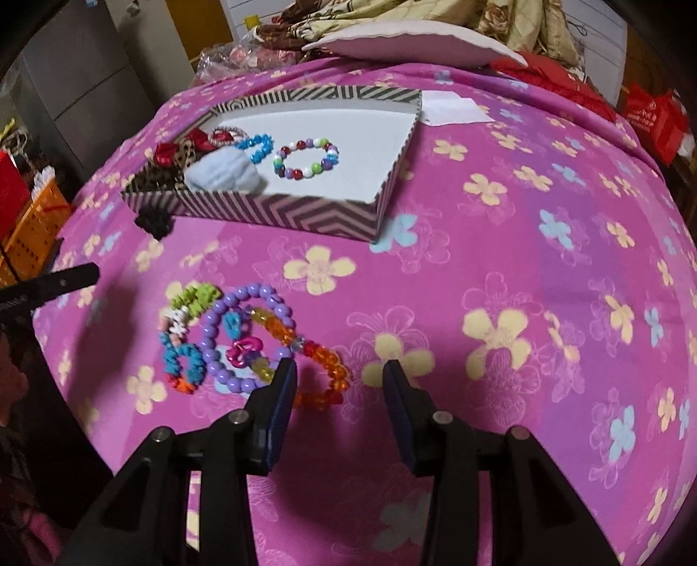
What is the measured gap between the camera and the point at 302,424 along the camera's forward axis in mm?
128

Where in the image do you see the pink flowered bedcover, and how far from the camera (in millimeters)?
[501, 270], 150 millimeters

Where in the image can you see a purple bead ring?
[235,335]

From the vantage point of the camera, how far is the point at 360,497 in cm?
10.4

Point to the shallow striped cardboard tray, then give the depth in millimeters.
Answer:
(279, 209), 172 millimeters

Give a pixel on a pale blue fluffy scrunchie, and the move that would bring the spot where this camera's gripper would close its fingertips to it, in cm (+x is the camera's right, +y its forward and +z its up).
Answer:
[225, 172], offset (-9.2, 5.9, 13.9)

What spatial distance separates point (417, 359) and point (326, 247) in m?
0.095

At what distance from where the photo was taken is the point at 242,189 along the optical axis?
203mm

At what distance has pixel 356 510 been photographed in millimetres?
101

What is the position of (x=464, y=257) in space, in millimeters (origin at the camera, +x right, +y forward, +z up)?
(84, 160, 26)

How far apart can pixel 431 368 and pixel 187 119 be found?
681 millimetres

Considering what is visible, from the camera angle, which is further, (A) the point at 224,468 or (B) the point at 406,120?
(B) the point at 406,120

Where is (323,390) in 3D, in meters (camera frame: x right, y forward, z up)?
(-0.007, 0.134, -0.049)

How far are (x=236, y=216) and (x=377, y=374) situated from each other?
16.2 cm

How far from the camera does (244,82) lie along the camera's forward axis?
20.41 inches

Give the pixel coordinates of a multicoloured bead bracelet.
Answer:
(307, 159)

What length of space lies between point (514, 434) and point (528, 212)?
188 millimetres

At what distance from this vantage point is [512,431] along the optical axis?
0.063 metres

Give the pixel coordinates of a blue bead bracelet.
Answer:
(259,146)

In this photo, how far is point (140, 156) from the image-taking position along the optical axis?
1.174 feet

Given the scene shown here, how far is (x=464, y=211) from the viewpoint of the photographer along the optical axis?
17.8cm

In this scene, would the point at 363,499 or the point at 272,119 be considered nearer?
the point at 363,499

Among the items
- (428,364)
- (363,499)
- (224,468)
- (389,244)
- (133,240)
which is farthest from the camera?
(133,240)
